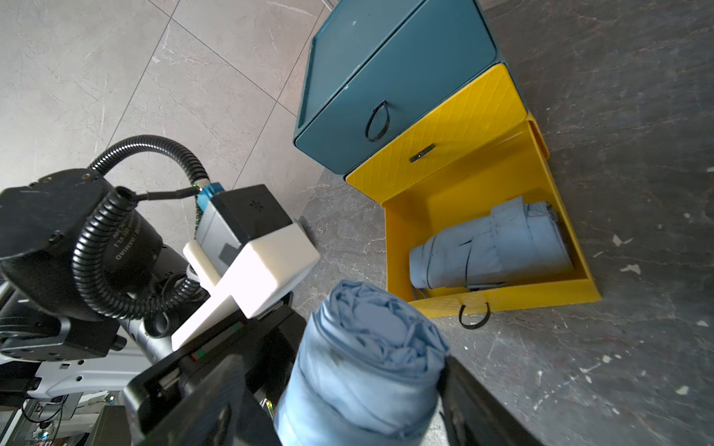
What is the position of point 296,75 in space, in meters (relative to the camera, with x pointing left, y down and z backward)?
(0.163, -0.365, -0.667)

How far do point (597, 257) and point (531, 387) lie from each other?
12.5cm

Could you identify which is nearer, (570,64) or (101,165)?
(101,165)

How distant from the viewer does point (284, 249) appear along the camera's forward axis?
108 mm

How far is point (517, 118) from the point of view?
0.826 feet

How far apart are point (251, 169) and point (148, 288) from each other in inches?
22.01

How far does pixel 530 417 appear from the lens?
9.24 inches

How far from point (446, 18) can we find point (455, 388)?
211 mm

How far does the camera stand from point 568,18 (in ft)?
1.14

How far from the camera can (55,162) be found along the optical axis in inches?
18.16

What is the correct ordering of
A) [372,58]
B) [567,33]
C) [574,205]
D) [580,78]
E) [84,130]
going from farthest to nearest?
[84,130], [567,33], [580,78], [574,205], [372,58]

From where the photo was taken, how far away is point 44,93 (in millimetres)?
433

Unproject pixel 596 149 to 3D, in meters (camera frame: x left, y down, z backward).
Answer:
(-0.244, -0.070, -0.274)

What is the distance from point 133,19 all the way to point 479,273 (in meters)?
0.73

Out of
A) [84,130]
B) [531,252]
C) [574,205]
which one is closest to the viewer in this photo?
[531,252]

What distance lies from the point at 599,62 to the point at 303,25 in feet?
2.02

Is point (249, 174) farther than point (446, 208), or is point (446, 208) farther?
point (249, 174)

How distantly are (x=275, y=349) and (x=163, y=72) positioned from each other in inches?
24.89

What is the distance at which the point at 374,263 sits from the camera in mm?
434

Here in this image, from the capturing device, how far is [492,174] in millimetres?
340

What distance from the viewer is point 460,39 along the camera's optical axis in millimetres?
194

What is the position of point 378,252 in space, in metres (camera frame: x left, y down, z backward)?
(-0.034, 0.047, -0.439)

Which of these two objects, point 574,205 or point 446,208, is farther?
point 446,208
